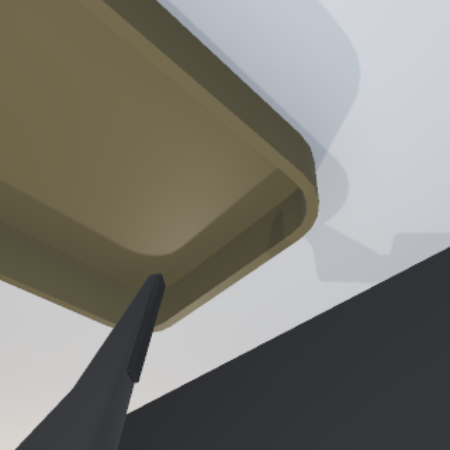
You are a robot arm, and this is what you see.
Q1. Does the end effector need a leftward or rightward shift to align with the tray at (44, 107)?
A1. left

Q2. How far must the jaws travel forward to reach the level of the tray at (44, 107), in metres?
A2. 0.081

